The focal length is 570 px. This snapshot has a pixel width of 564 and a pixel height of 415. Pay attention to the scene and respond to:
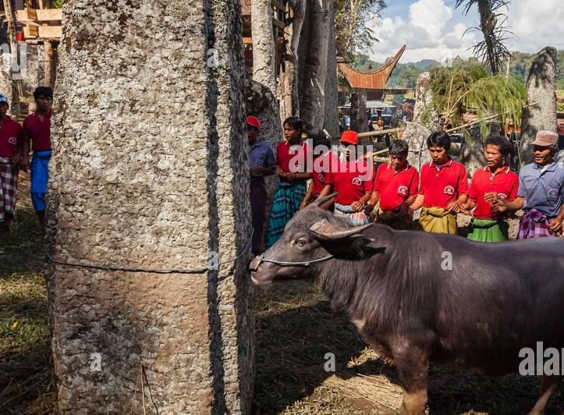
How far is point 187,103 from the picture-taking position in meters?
3.69

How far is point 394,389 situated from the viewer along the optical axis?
4.75 meters

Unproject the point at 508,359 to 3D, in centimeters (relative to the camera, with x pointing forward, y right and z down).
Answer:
(410, 167, 112)

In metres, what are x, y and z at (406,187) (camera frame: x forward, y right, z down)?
(6.21, 1.38, -0.22)

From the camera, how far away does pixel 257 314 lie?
6186mm

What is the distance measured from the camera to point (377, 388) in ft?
15.6

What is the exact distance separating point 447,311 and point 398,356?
1.56 ft

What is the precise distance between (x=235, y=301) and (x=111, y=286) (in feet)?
2.69

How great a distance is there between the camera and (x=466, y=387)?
4.84 m

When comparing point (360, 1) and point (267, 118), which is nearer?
point (267, 118)

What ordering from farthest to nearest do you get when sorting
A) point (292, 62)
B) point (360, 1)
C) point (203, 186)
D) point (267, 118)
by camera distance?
point (360, 1) → point (292, 62) → point (267, 118) → point (203, 186)

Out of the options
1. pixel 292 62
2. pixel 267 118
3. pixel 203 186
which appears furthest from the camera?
pixel 292 62

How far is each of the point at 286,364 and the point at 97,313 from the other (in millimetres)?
1851

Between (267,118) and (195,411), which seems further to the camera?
(267,118)

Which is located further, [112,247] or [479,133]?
[479,133]

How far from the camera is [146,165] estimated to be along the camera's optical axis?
147 inches

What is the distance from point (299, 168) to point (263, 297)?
69.9 inches

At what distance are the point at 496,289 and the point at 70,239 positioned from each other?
116 inches

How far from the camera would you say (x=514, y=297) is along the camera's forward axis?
158 inches

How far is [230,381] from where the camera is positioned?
3959 millimetres

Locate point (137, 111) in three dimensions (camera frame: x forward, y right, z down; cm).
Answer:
(372, -91, -61)

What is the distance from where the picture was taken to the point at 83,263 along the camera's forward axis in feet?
12.7

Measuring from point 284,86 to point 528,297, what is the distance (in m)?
10.6
